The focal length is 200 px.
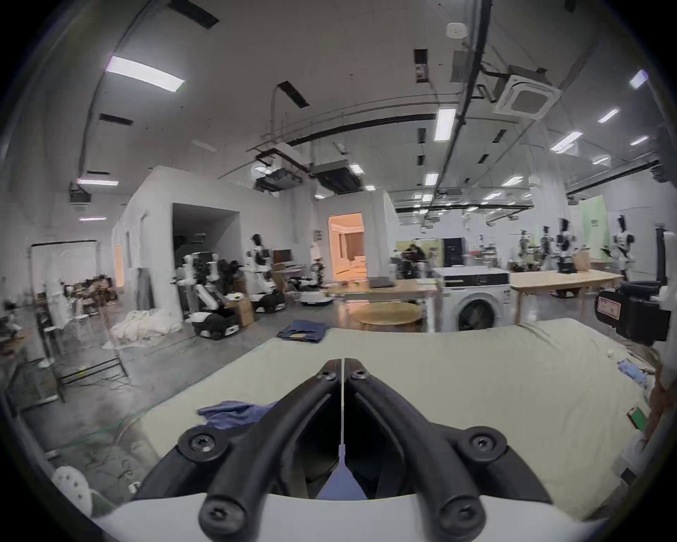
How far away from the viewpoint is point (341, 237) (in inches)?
285.81

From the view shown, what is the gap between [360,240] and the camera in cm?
698.0

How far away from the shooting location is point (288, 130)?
5036 mm

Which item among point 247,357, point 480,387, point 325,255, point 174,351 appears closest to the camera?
point 480,387

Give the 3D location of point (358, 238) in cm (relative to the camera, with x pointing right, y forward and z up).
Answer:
(68.6, 699.8, 119.0)

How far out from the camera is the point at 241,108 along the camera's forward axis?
3887 mm

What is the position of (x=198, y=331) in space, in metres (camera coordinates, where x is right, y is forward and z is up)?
(-2.028, 2.370, -0.859)

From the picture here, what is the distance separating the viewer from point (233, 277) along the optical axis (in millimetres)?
4214

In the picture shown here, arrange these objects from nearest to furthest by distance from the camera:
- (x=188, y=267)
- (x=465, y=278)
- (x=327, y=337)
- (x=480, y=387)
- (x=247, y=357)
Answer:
(x=480, y=387) < (x=247, y=357) < (x=327, y=337) < (x=465, y=278) < (x=188, y=267)

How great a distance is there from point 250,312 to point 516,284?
11.453 ft

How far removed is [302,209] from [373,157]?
4.108 meters

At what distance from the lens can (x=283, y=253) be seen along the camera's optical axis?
571.7cm

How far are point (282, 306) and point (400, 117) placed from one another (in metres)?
4.479

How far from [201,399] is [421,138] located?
27.903 ft

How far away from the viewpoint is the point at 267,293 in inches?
147.27

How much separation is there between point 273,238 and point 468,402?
5.963 m

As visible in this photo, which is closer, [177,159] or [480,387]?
[480,387]

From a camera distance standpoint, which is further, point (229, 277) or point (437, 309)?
point (229, 277)

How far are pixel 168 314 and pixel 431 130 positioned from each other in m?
8.866

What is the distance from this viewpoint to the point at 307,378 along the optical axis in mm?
707

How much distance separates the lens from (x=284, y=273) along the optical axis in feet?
15.518

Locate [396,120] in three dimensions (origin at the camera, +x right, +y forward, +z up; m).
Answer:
(1.143, 3.138, 2.980)

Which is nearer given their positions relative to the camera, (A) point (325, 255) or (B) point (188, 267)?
(B) point (188, 267)
